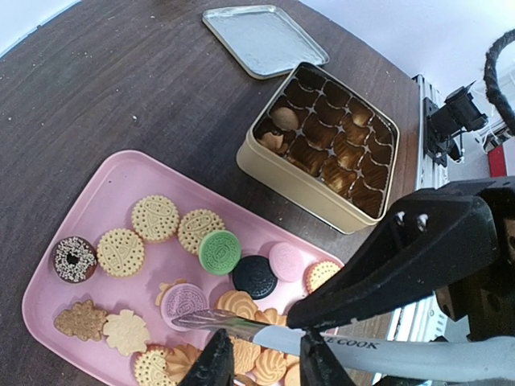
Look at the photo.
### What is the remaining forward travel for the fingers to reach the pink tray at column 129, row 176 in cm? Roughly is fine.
19 cm

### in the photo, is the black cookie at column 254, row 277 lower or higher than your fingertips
higher

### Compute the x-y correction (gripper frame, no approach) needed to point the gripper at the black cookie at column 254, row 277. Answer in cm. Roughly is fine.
left 1 cm / down 9 cm

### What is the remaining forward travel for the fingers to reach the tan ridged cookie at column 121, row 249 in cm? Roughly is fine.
12 cm

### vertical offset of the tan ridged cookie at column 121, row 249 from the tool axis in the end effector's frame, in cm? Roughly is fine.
down 5 cm

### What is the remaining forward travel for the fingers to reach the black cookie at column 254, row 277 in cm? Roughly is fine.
14 cm

